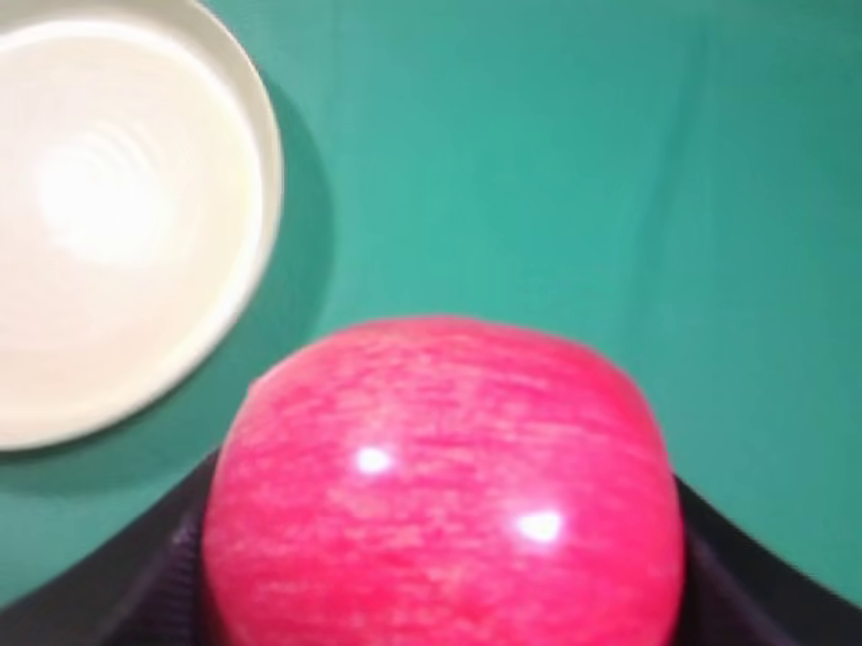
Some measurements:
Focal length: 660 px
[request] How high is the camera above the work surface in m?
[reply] about 0.23m
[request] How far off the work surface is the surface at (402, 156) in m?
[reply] about 0.00m
